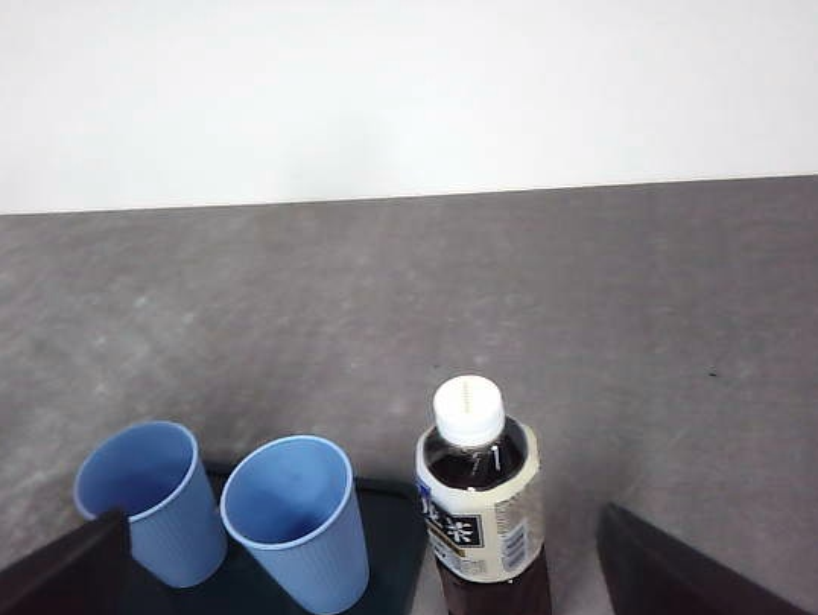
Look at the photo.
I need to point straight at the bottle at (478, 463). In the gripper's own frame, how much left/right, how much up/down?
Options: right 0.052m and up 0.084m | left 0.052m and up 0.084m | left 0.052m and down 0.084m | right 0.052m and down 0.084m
right 0.052m and down 0.084m
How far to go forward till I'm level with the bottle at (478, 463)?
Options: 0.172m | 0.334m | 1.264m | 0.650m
0.172m
